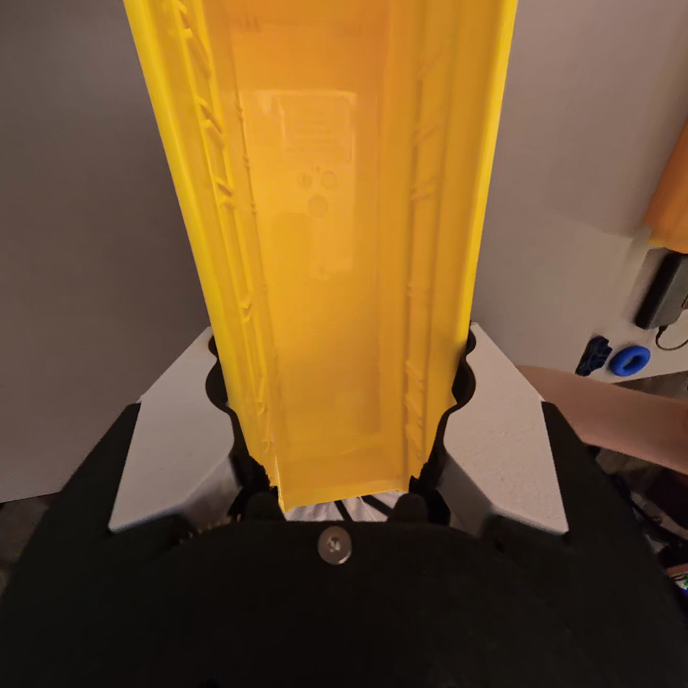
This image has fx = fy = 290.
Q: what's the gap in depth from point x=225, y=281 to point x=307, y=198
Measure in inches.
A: 2.7 inches
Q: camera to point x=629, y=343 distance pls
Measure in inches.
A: 21.2 inches
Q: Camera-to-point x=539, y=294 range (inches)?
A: 16.5 inches
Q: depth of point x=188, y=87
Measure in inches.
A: 3.6 inches
